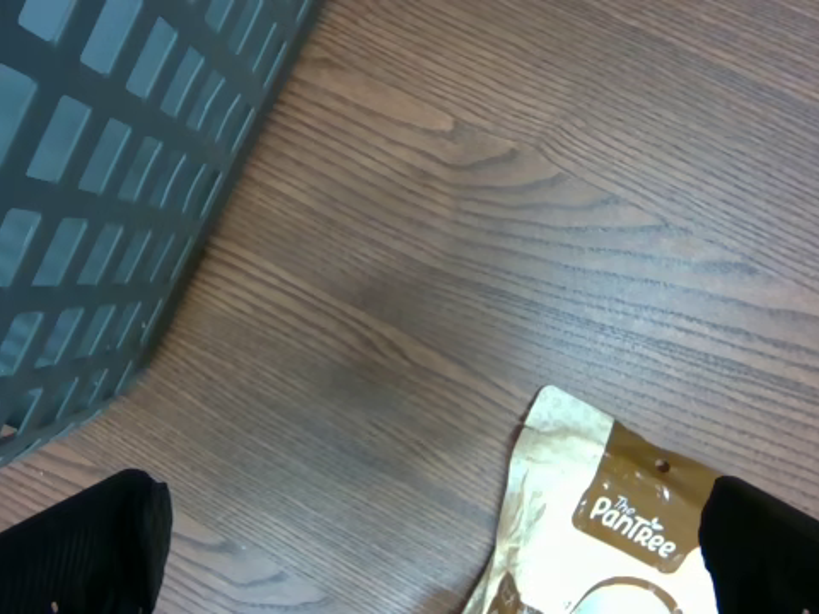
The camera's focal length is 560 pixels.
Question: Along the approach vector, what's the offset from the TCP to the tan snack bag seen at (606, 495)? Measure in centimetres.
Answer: 14.8

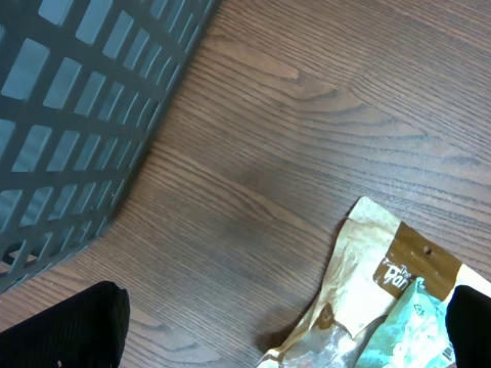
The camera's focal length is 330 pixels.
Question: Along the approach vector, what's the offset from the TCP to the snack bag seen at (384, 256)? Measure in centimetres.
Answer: 17.8

